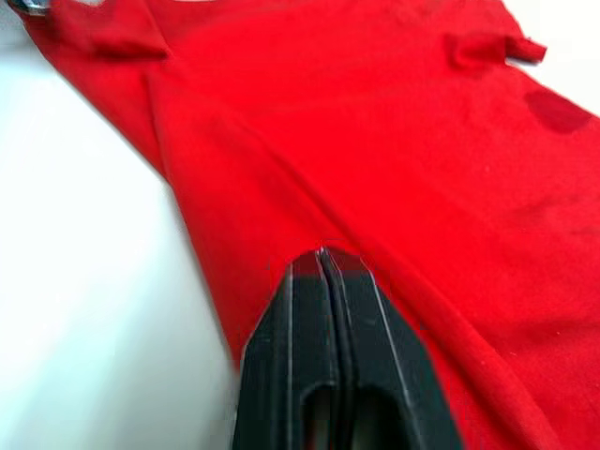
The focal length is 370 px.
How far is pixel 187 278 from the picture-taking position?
0.408ft

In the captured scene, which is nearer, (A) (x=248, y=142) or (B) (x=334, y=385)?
(B) (x=334, y=385)

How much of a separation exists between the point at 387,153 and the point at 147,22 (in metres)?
0.17

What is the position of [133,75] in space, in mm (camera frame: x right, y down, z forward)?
(-91, -80, 198)

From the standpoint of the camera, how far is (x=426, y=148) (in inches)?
6.87

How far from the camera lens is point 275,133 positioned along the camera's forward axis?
0.17m

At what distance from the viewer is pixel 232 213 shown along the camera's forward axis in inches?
5.14

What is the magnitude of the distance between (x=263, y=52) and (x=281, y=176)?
11.6 centimetres

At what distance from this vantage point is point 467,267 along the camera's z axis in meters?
0.12

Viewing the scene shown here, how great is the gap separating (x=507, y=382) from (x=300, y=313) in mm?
61

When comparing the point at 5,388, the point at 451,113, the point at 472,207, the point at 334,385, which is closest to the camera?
the point at 334,385

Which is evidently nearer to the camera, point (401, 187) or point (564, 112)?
point (401, 187)

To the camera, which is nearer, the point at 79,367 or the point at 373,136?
the point at 79,367

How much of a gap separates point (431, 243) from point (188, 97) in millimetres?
133

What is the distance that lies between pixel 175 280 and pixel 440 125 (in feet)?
0.49

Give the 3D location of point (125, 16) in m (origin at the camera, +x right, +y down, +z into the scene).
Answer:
(-0.109, -0.128, 0.225)

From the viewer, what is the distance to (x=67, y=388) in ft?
0.34

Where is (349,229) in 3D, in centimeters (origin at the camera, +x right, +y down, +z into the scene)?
(1.6, 0.2, 12.5)

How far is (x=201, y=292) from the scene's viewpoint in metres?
0.12

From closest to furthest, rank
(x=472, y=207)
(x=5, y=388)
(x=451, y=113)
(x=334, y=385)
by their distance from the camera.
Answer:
(x=334, y=385) < (x=5, y=388) < (x=472, y=207) < (x=451, y=113)

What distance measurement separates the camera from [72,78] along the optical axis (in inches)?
7.99

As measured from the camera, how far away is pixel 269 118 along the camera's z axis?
176mm

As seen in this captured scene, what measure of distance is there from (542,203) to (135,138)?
18.4 centimetres
